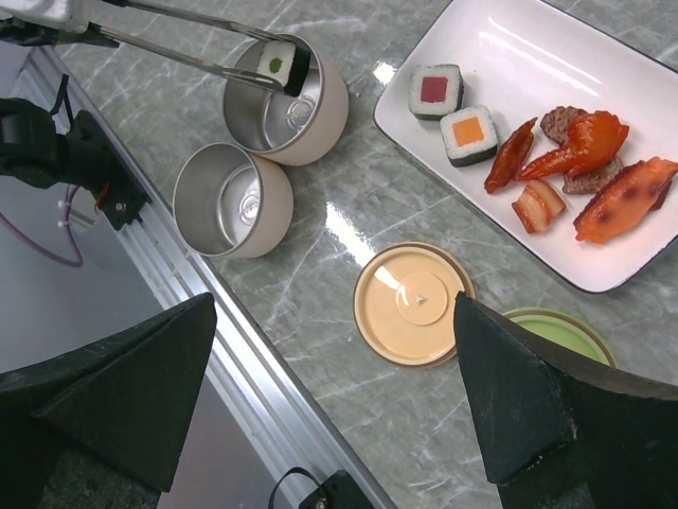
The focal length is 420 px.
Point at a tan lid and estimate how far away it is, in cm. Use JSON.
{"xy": [408, 285], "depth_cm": 38.0}
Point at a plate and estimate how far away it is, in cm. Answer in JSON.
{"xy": [528, 58], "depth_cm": 34.1}
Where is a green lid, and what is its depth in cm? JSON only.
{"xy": [564, 329], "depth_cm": 32.3}
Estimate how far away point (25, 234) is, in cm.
65.6
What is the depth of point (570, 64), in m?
0.325
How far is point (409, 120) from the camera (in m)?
0.378
